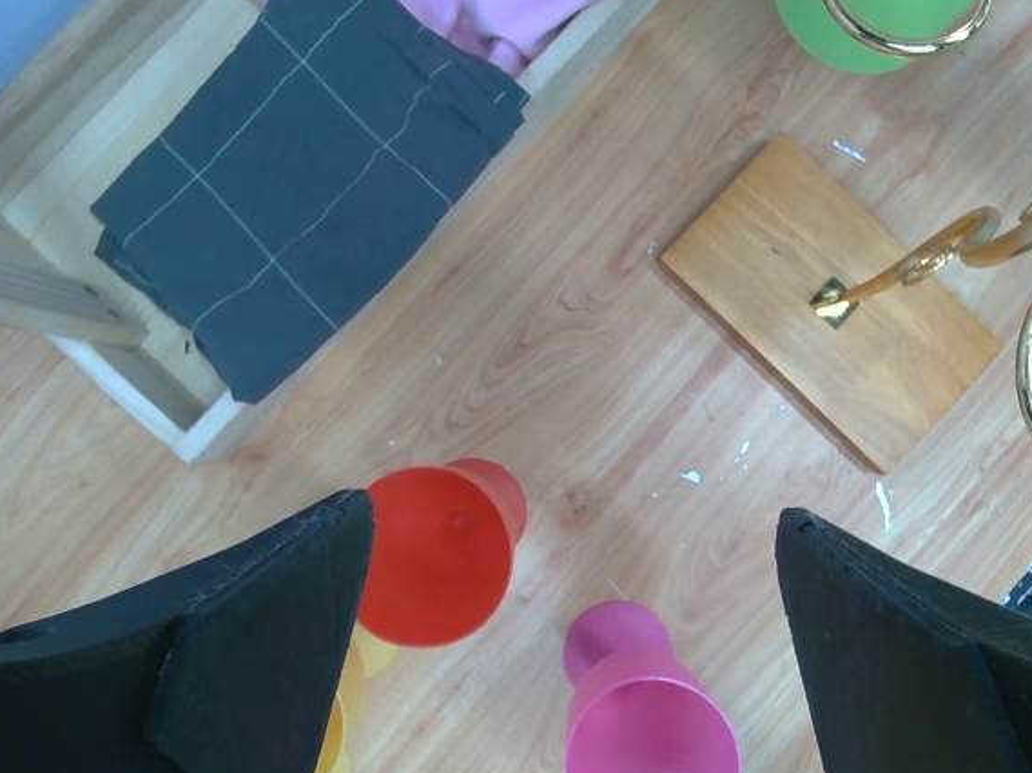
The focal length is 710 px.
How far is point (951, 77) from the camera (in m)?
0.498
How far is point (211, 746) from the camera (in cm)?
8.6
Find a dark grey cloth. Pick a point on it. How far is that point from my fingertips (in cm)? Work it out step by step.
Where the fingertips would meet: pixel (568, 514), depth ≈ 14.9 cm
Dark grey cloth: pixel (316, 160), depth ≈ 43.5 cm
Forward = object depth - fingertip depth = 43.5 - 14.9 = 28.6 cm
Right of the fingertips ≈ -15.7 cm
Down from the fingertips ≈ -18.2 cm
Distance = √(forward² + right² + down²) = √(28.6² + (-15.7)² + (-18.2)²) = 37.4 cm
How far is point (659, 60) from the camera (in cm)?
49.1
